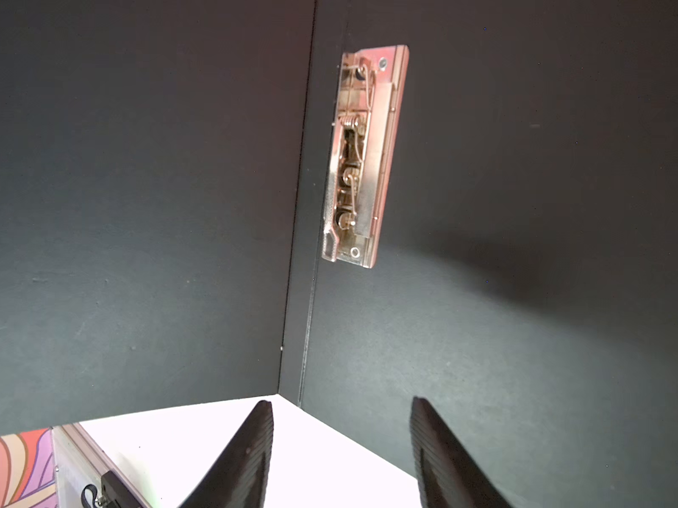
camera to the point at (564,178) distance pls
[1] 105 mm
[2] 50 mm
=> 1
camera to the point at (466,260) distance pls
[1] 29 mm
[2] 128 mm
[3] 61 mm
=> 2
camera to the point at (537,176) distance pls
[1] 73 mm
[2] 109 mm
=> 2
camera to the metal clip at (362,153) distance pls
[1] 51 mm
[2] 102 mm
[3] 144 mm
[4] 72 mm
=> 3
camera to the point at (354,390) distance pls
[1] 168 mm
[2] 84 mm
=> 1
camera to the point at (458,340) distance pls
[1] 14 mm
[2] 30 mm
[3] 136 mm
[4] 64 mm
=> 3
